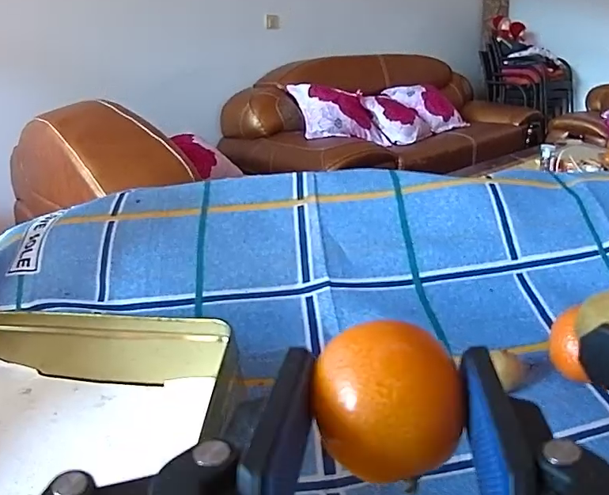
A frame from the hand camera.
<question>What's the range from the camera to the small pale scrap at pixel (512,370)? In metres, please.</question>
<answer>~0.23 m</answer>
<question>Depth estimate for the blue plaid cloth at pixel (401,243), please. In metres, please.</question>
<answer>~0.35 m</answer>
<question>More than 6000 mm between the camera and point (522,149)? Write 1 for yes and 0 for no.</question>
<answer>0</answer>
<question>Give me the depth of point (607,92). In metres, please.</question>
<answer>~3.14 m</answer>
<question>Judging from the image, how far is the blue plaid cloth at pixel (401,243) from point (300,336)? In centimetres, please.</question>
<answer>~11 cm</answer>
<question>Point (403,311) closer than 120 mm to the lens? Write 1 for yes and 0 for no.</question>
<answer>0</answer>
